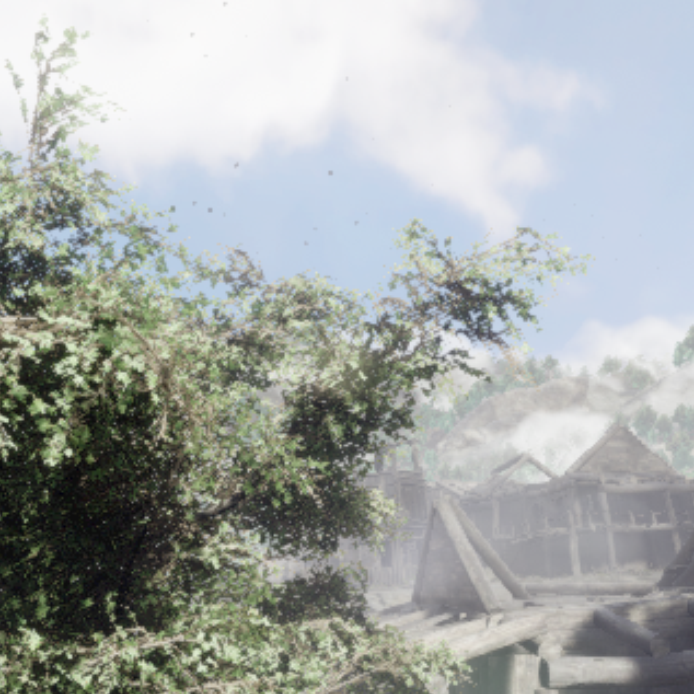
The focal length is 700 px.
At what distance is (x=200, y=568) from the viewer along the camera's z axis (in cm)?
773

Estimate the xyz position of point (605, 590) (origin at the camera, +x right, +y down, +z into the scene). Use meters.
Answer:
(8.63, 8.24, 21.97)

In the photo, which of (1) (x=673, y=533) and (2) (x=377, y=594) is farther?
(1) (x=673, y=533)

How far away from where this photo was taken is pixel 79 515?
20.7ft

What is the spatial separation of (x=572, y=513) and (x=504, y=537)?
4.21 m

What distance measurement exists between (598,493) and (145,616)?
33024 mm

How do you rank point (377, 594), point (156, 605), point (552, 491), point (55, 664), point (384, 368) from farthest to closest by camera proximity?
point (552, 491)
point (377, 594)
point (384, 368)
point (156, 605)
point (55, 664)

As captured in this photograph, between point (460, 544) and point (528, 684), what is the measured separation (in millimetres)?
4271

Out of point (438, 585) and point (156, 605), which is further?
point (438, 585)

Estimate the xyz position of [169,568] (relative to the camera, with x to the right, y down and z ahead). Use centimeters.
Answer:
(-179, 230, 692)

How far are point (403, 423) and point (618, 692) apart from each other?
31.8ft

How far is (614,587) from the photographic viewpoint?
2177 centimetres

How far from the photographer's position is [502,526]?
141 feet

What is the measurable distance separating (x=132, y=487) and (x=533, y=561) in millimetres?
37910

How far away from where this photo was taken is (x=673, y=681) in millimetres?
12194

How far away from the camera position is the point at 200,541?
685 centimetres

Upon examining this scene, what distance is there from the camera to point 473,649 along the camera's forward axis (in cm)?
1231

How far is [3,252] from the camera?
5.94 meters

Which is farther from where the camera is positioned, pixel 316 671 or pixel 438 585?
pixel 438 585

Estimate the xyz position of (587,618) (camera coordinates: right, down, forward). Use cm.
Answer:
(540, 617, 1467)

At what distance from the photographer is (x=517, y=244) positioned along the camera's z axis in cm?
854

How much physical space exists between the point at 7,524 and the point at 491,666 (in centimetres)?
1084

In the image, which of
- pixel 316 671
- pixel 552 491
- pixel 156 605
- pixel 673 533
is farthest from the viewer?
pixel 552 491
